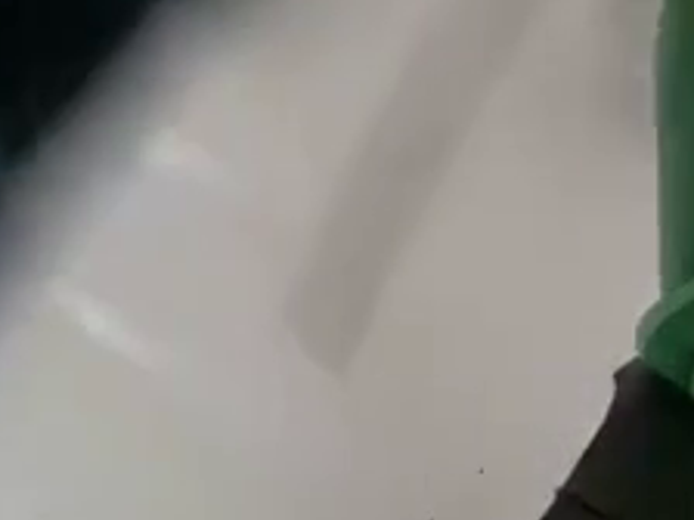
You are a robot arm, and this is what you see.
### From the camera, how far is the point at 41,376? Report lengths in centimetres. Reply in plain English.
The camera sees the point at 41,376 at a depth of 34.3 cm.

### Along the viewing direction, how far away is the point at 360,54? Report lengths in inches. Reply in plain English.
Seen from the camera, the point at 360,54 lies at a depth of 13.8 in.

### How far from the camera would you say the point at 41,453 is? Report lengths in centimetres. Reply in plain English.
The point at 41,453 sits 33.4 cm from the camera.

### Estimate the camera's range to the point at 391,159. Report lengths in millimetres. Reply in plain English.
Relative to the camera, the point at 391,159 sits at a depth of 335 mm.

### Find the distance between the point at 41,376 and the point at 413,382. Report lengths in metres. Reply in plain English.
The 3D distance between the point at 41,376 and the point at 413,382 comes to 0.118 m.

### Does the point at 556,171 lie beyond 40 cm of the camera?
Nope.

